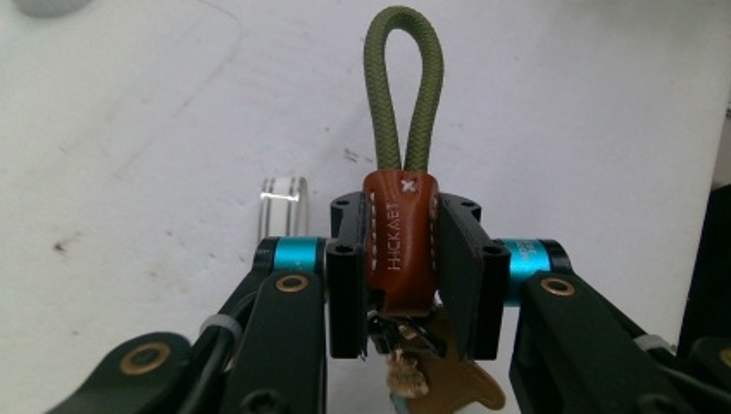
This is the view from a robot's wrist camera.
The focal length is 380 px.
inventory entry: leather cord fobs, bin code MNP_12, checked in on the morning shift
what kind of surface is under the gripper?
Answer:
it's a white surface with a few dark marks and smudges on it.
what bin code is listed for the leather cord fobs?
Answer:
the bin code listed is MNP_12.
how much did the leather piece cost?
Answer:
can't tell from the photo
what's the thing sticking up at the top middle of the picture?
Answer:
it's a loop of olive green cord coming out of a brown leather piece.
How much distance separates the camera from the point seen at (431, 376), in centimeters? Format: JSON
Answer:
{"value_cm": 9.1}
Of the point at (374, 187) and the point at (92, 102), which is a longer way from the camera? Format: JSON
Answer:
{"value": "point at (92, 102)"}
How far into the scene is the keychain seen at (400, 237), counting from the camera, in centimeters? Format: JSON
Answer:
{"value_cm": 9.1}
